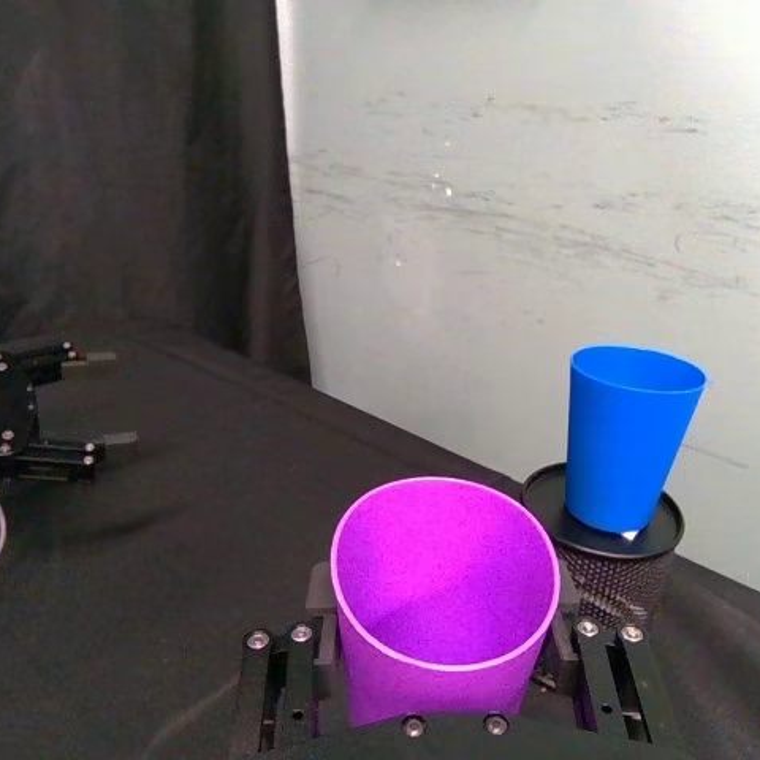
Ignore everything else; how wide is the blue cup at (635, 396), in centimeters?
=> 5.0 cm
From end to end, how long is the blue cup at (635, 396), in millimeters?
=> 96 mm
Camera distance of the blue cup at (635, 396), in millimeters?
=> 278 mm
